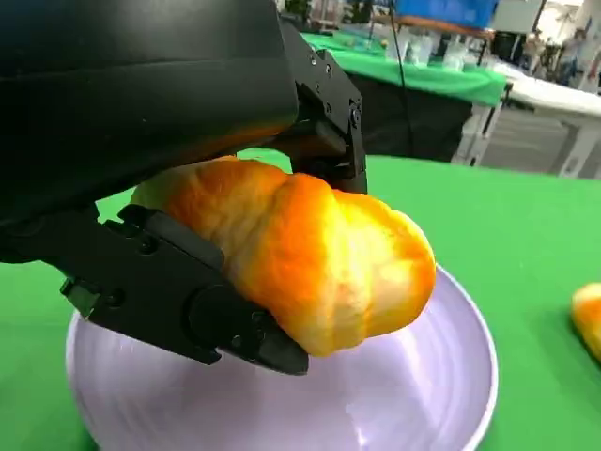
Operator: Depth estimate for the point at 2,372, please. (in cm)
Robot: approx. 15.7cm
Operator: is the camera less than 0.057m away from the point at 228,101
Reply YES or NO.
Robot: NO
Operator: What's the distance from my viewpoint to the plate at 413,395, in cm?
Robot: approx. 17.2cm
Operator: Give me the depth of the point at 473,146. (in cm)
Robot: approx. 98.4cm
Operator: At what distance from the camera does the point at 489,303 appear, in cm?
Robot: approx. 24.5cm
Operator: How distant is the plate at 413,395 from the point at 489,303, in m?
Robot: approx. 0.107m
